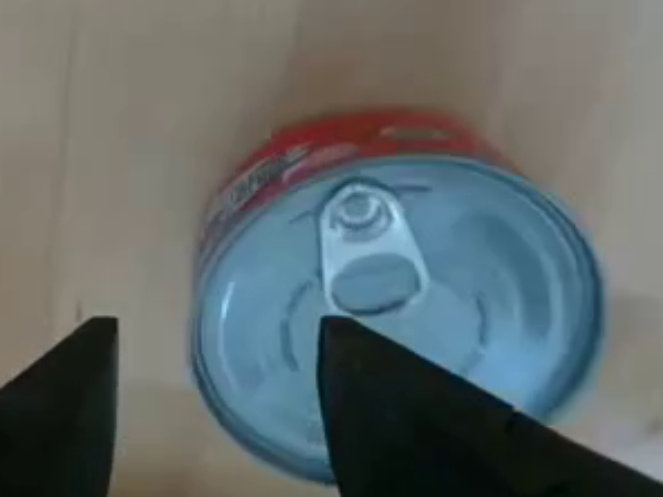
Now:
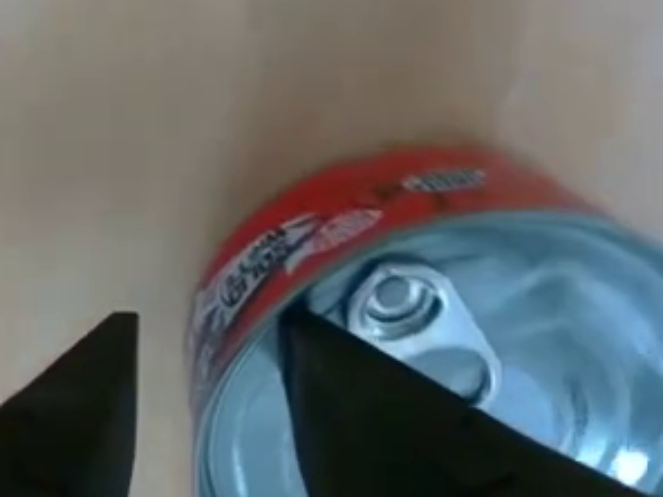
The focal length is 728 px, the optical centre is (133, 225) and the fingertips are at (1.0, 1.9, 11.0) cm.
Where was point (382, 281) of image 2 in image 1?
[349, 196]
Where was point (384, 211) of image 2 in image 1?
[361, 146]
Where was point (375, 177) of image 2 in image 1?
[362, 123]
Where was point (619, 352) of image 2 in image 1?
[515, 273]
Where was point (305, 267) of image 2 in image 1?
[296, 178]
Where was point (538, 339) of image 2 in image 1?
[458, 257]
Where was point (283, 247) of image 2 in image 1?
[283, 163]
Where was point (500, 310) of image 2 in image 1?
[433, 232]
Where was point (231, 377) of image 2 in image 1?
[226, 257]
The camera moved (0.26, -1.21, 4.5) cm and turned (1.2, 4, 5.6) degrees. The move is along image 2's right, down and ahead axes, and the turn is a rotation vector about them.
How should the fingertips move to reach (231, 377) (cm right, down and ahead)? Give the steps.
Match in image 1: (226, 257)
Lens distortion: small
Without the rotation = (226, 257) rotated by (-1.2, -4, -5.6) degrees = (178, 265)
Shift in y = 265 - 377 = -112 px
Pixels from centre = 265 - 225 = 40 px
Depth = (focal length * move down - pixels from centre * move ahead) / shift = (728 * (-1.21) - 40 * 4.5) / (-112) = (-880.88 - 180) / (-112) = -1060.88 / (-112) = 9.5 cm
Right of the camera = (x - centre x) * depth / focal length = (231 - 133) * 9.5 / 728 = 1.3 cm
Down from the camera = (y - centre y) * depth / focal length = (377 - 225) * 9.5 / 728 = 2.0 cm
Offset = (right, down, depth) - fingertips = (1.3, 2.0, 9.5) - (1.0, 1.9, 11.0) = (0.3, 0.1, -1.5) cm
Between the fingers? yes
